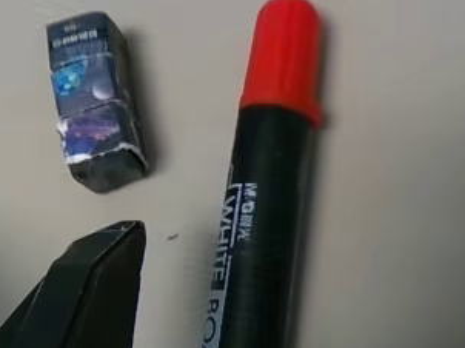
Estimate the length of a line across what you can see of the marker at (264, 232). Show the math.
True span ≈ 1.9 cm
Opposite edges: (221, 226), (303, 239)
Span in pixels = √((303 - 221)² + (239 - 226)²) = 83 px
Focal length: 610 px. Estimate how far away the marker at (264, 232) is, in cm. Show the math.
Depth = focal length × true span / span in pixels = 610 × 1.9 / 83 = 14.0 cm
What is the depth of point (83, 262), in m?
0.10
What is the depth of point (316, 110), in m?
0.14
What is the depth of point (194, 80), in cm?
15.5
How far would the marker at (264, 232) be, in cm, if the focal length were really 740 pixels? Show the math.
Depth = focal length × true span / span in pixels = 740 × 1.9 / 83 = 16.9 cm
